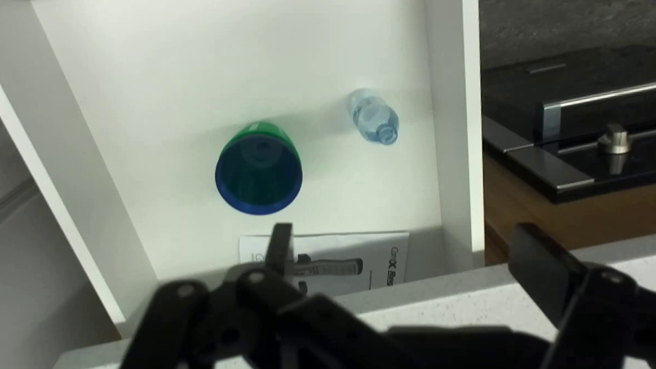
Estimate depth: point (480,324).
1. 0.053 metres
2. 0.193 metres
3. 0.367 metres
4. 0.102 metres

3. 0.367 metres

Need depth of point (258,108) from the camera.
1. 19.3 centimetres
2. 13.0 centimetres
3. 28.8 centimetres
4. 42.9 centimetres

4. 42.9 centimetres

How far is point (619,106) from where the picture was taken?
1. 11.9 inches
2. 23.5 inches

2. 23.5 inches

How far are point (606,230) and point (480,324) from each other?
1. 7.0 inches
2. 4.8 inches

1. 7.0 inches

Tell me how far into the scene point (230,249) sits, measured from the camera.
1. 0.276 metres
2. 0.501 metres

2. 0.501 metres

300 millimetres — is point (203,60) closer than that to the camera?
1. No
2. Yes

1. No

